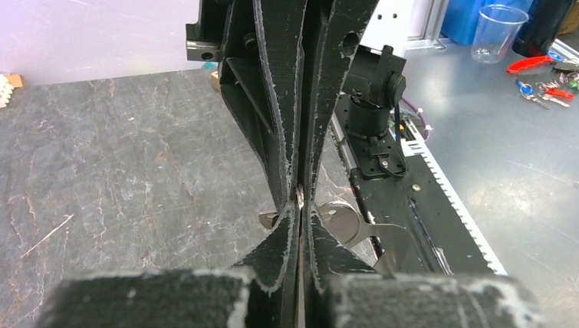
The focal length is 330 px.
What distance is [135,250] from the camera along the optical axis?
15.73 inches

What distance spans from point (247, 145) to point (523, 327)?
50.2 centimetres

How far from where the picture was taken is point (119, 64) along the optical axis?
70.9cm

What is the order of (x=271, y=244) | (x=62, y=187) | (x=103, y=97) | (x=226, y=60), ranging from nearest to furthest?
(x=271, y=244) < (x=226, y=60) < (x=62, y=187) < (x=103, y=97)

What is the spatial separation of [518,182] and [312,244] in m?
0.470

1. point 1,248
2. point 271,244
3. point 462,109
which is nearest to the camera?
point 271,244

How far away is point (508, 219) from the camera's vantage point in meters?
0.404

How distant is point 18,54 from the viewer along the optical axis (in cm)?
67.0

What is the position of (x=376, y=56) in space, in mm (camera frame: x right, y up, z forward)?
(110, 135, 411)

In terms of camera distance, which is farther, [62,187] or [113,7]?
[113,7]

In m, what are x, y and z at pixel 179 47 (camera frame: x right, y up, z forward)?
(-0.229, 0.242, 0.703)

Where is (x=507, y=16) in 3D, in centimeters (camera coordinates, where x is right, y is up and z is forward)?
(44.1, 29.9, 64.7)

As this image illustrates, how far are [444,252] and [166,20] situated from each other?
0.639m

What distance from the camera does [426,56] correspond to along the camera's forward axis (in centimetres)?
69.9

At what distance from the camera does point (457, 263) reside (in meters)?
0.366

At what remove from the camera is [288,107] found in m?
0.134

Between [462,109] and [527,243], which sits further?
[462,109]

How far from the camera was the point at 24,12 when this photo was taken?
61.9 cm

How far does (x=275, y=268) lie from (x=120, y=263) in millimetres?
376

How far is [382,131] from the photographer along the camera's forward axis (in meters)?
0.495

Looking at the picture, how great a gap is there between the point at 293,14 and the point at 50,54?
75.1cm

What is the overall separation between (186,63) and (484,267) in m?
0.665
